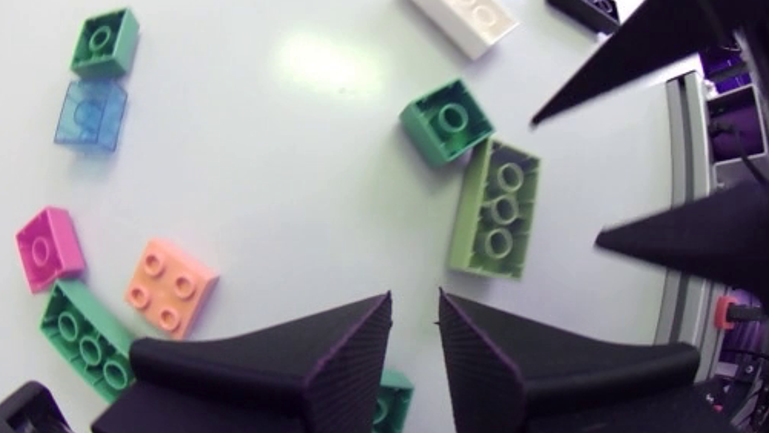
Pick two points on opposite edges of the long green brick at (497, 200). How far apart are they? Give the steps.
Actual size ≈ 6.1 cm
Opposite edges: (484, 273), (508, 147)
Size in pixels = sqrt((508 - 484)^2 + (273 - 147)^2) = 128 px
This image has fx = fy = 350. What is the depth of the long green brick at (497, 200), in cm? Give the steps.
Depth = focal length * actual size / size in pixels = 350 * 6.1 / 128 = 16.7 cm
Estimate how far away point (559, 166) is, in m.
0.196
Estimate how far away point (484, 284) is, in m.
0.173
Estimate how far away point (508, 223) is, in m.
0.160
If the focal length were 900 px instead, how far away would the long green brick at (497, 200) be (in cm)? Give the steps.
Depth = focal length * actual size / size in pixels = 900 * 6.1 / 128 = 42.9 cm
